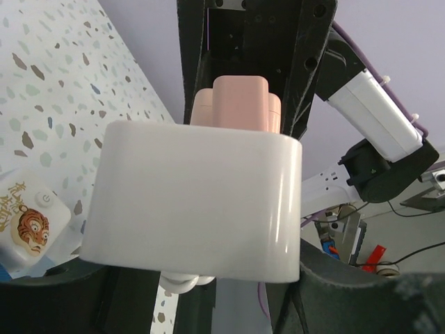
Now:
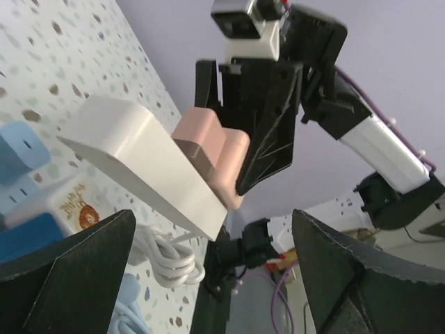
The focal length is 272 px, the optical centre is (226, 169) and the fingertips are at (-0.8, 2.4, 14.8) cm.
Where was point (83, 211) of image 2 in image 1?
[24, 218]
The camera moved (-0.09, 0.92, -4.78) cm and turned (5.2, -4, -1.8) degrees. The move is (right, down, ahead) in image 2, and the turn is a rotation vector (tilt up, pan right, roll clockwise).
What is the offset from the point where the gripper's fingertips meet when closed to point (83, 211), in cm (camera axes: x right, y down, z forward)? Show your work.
Match in image 1: (24, 218)
Lens distortion: small
Without the rotation = (24, 218) rotated by (-5.2, 4, 1.8) degrees = (47, 235)
Shift in x = 47 - 83 = -36 px
Pixels from centre = 47 - 226 = -179 px
Depth = (focal length * move right - pixels from centre * move ahead) / shift = (272 * (-0.09) - (-179) * (-4.78)) / (-36) = (-24.48 - 855.62) / (-36) = -880.1 / (-36) = 24.4 cm
Right of the camera: about -13.0 cm
Down from the camera: about 3.9 cm
From the fingertips = (right, down, depth) - fingertips = (-13.0, 3.9, 24.4) - (-0.8, 2.4, 14.8) = (-12.2, 1.5, 9.6) cm
Between the fingers? no
